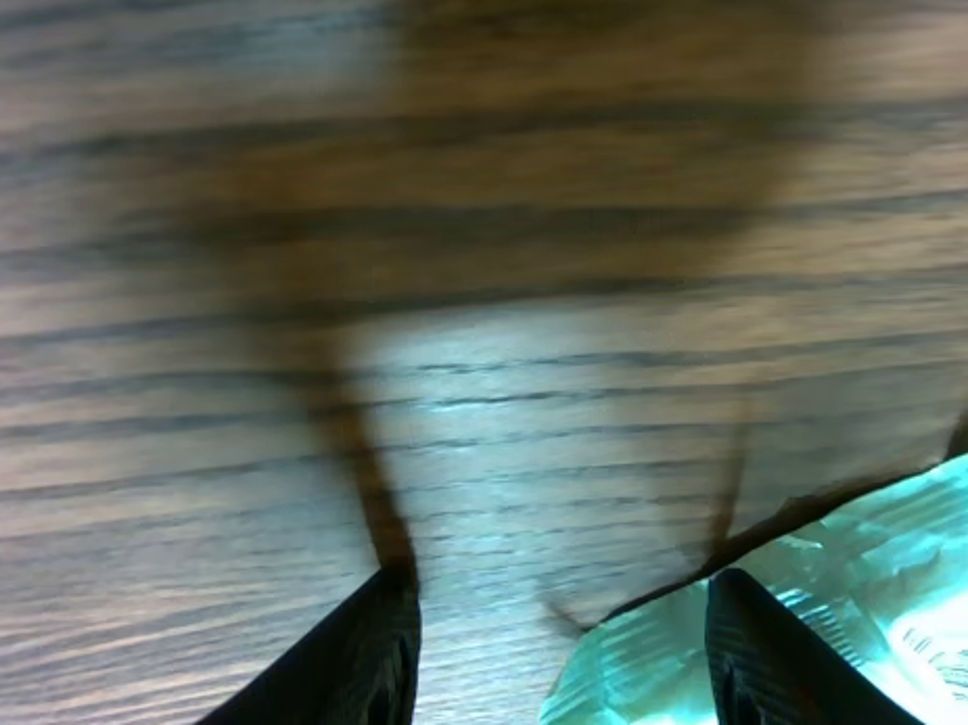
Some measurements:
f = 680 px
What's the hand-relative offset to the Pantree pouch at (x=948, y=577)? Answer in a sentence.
The fingertips will meet the Pantree pouch at (x=948, y=577) after a gripper-frame move of 5.1 cm right, 0.6 cm up and 0.2 cm back.
